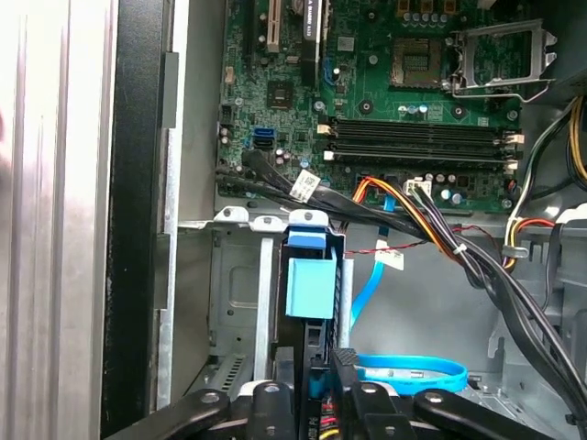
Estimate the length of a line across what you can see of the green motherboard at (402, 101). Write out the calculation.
Physical size ≈ 24.3 cm
Edges: (222, 89), (519, 110)
Apparent size = √((519 - 222)² + (110 - 89)²) = 298 px
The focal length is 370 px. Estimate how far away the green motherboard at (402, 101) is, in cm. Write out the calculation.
Distance = focal length · physical size / apparent size = 370 · 24.3 / 298 = 30.2 cm
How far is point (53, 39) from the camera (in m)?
0.33
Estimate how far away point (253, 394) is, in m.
0.11
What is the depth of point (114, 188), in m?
0.15
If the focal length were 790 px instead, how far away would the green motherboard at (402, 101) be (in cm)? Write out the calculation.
Distance = focal length · physical size / apparent size = 790 · 24.3 / 298 = 64.4 cm
